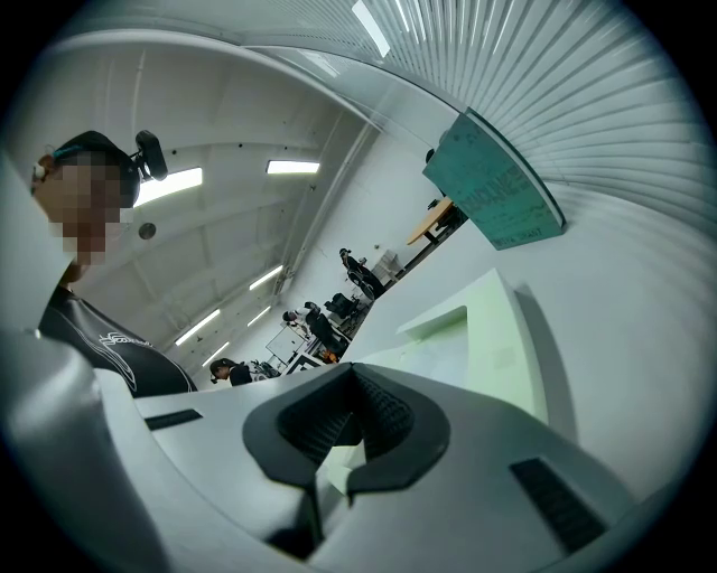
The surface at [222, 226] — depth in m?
That's 2.97 m.
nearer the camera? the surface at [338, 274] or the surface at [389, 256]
Looks like the surface at [389, 256].
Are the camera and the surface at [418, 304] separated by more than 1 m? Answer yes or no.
No.
